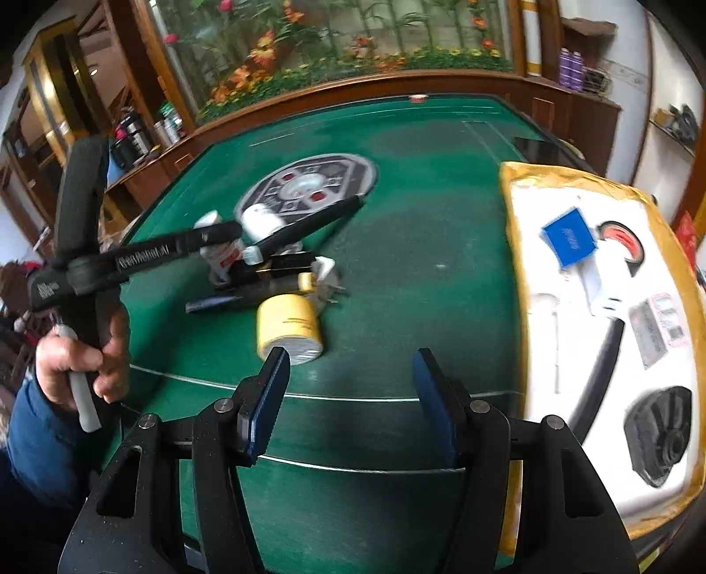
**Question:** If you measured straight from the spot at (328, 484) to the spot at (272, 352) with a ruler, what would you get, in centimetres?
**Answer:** 9.1 centimetres

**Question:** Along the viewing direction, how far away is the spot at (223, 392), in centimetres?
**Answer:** 17.9 centimetres

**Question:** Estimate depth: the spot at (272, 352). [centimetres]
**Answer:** 10.9 centimetres

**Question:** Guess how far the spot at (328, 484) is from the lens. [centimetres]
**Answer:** 12.8 centimetres

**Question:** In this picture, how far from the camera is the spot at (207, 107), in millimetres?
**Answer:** 1091 millimetres

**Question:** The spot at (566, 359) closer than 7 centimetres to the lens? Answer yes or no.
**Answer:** no

